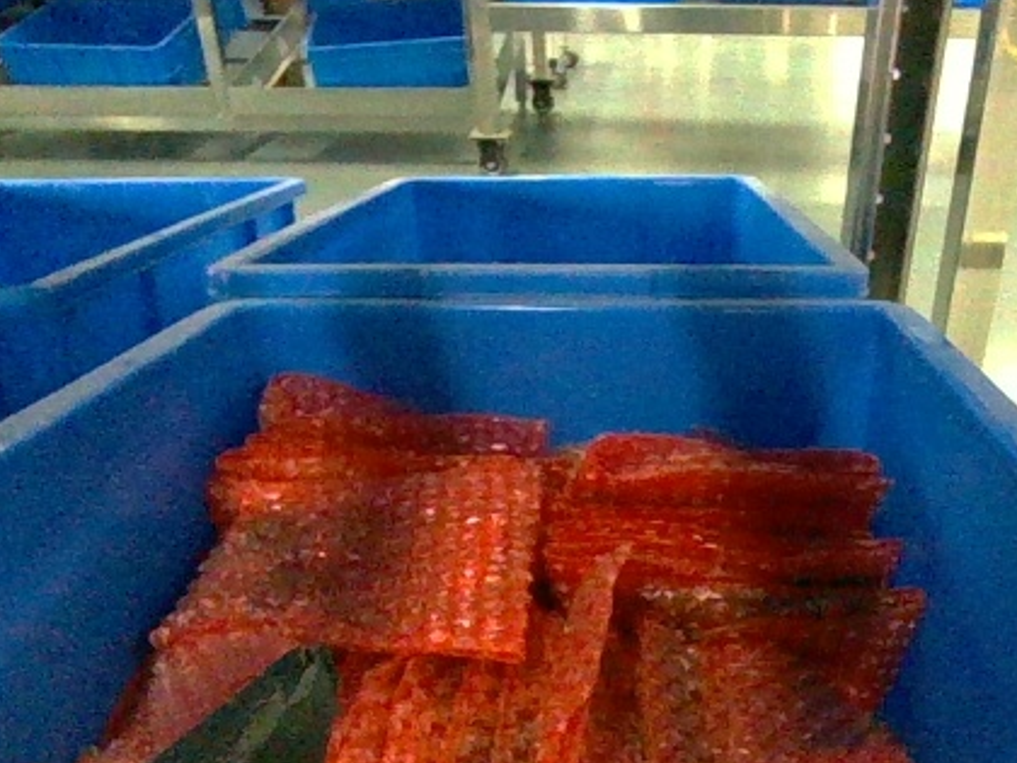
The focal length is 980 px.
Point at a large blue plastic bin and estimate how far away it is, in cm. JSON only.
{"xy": [715, 238], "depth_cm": 94.1}
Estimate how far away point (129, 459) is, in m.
0.375
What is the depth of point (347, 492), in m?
0.414
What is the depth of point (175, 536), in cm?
40.3
